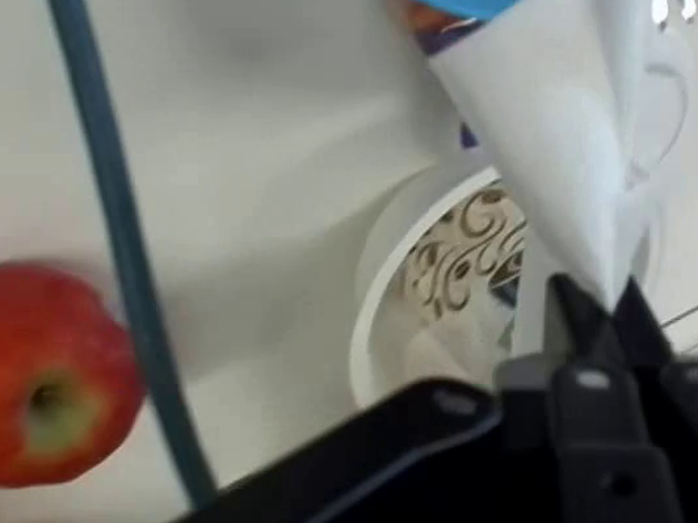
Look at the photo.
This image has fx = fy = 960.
Q1. Is the point at 550,434 nearer than 7 inches to the camera or not? Answer yes or no.
A1. yes

Q2. Is it the case that the point at 508,406 is closer to the camera than the point at 222,30? Answer yes or no.
A2. yes

Q3. Of the two, the point at 232,101 and the point at 213,338, which one is farther back?
A3. the point at 213,338

Q4. Need depth of the point at 180,253 from the camera. Give it in inches.
A4. approximately 14.7 inches

Q5. Need depth of the point at 303,117 from the camera. Give it in inches.
A5. approximately 14.4 inches

